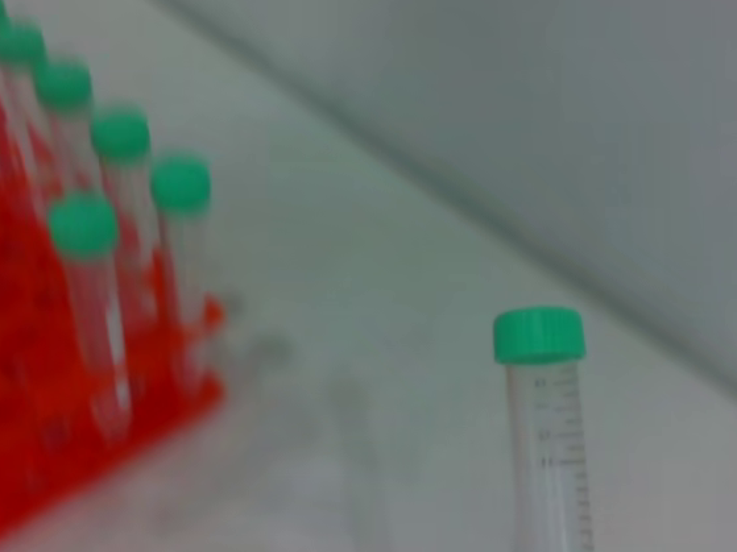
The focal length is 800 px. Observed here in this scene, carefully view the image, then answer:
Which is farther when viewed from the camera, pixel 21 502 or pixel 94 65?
pixel 94 65

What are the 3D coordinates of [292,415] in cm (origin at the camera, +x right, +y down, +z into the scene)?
(-3.4, 6.2, 35.4)

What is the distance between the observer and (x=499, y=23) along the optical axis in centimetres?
42.3

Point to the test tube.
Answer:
[549, 443]

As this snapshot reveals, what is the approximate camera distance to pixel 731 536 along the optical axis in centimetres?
34.4

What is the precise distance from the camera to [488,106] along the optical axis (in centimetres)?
45.2

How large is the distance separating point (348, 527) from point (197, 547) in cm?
5.9

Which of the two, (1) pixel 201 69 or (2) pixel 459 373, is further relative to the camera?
(1) pixel 201 69

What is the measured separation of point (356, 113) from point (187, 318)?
25.9 cm

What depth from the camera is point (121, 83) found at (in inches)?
20.72

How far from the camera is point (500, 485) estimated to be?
0.34m

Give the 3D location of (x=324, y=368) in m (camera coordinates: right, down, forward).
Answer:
(-0.021, 0.044, 0.377)

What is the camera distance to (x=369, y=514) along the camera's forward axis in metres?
0.33

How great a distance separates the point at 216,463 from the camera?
0.33 metres

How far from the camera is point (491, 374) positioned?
0.39 meters

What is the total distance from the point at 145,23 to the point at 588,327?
1.274ft

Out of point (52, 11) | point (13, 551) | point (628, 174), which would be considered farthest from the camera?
point (52, 11)

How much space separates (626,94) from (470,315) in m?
0.13
